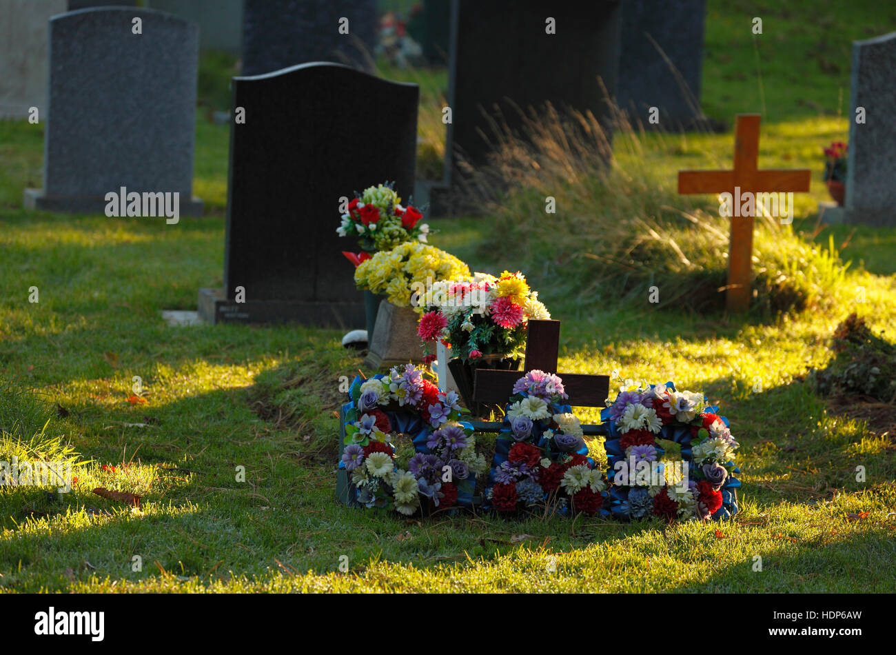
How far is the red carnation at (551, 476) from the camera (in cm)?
800.0
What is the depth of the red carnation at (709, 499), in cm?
803.9
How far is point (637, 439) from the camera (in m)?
8.062
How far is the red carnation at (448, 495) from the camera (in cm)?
791.0
